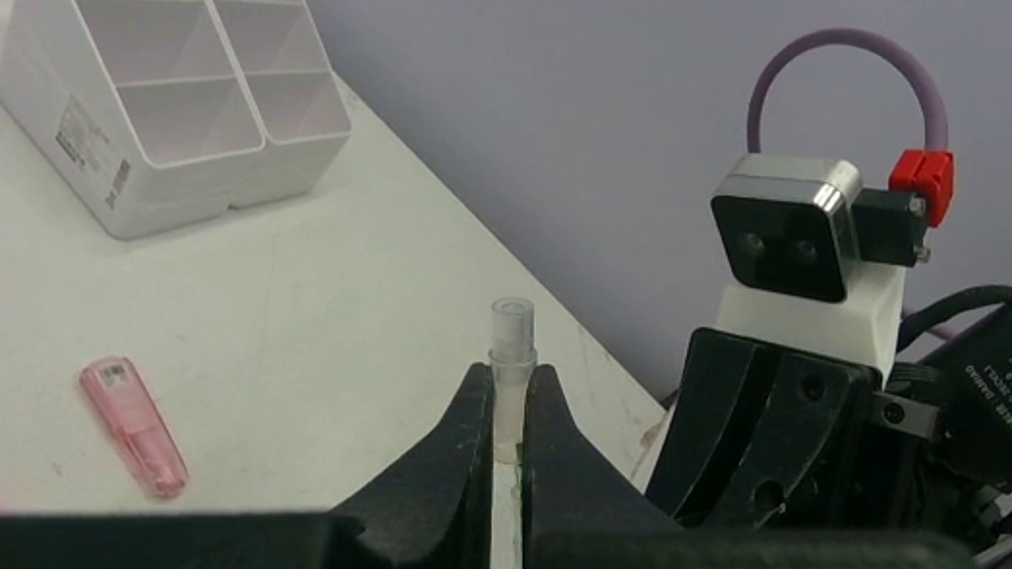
[request] depth of the organiser
(in mm)
[reply] around 495 millimetres
[request] depth of the pink-capped highlighter at 115,386
(in mm)
[reply] around 405 millimetres
[request] What size is the pink-capped highlighter at 115,386 along its longest edge (mm)?
[reply] around 85 millimetres
